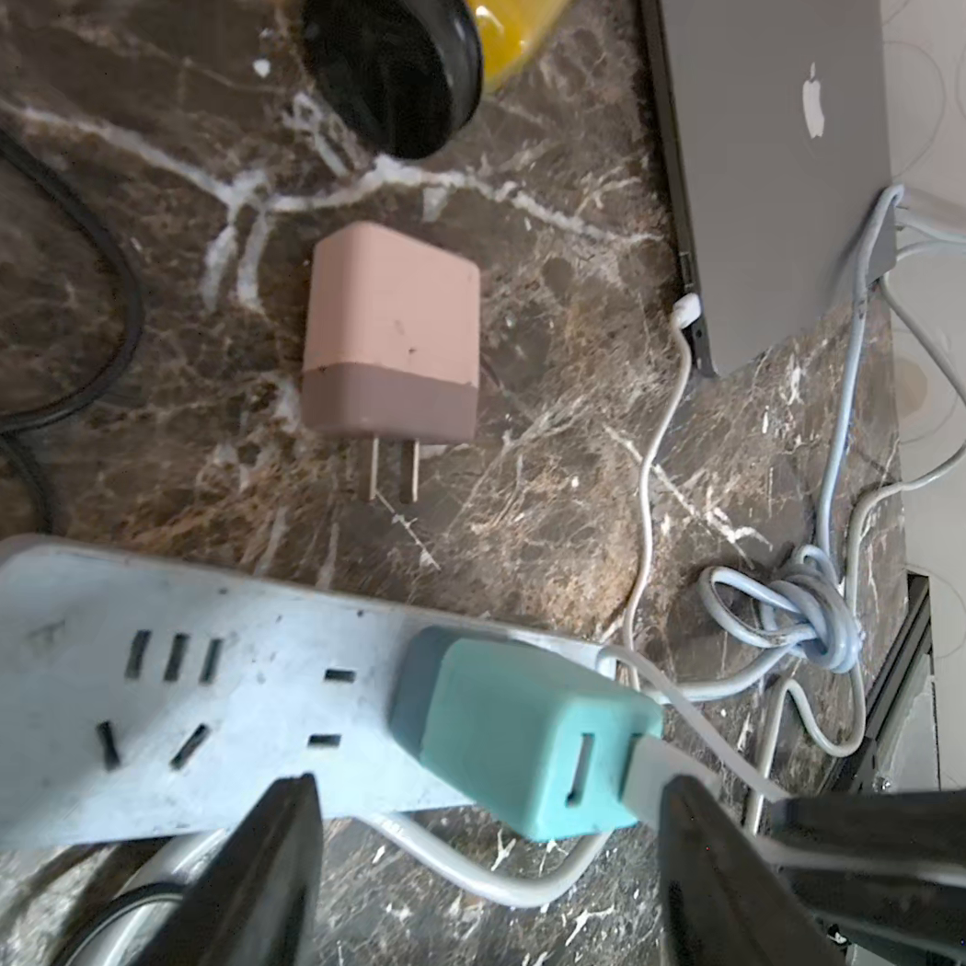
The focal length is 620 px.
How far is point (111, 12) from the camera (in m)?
0.128
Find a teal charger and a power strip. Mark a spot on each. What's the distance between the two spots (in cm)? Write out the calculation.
Teal charger: pixel (519, 726), depth ~ 11.6 cm
Power strip: pixel (144, 684), depth ~ 10.7 cm
Offset across the image ~ 6.6 cm
Depth offset = 11.6 - 10.7 = 0.9 cm
Distance = sqrt(offset across the image**2 + depth offset**2) = sqrt(6.6**2 + 0.9**2) = 6.7 cm
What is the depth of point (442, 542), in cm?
19.1
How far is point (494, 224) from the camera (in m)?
0.204
